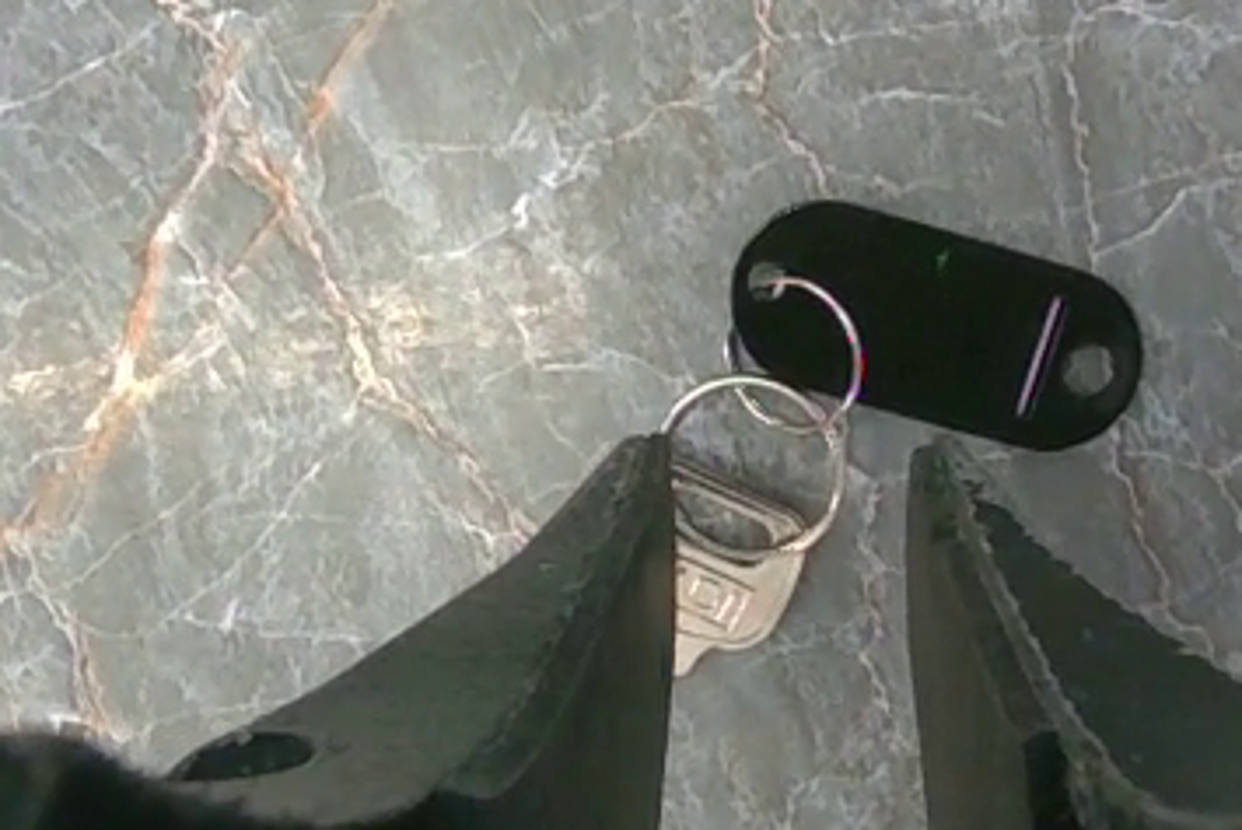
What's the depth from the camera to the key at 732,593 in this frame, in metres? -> about 0.182 m
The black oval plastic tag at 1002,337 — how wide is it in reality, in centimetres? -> about 2.2 cm
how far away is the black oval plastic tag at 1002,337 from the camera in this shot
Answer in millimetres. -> about 175 mm
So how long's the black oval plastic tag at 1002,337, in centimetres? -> about 4.8 cm
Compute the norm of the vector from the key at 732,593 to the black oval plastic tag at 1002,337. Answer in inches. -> about 1.8 in
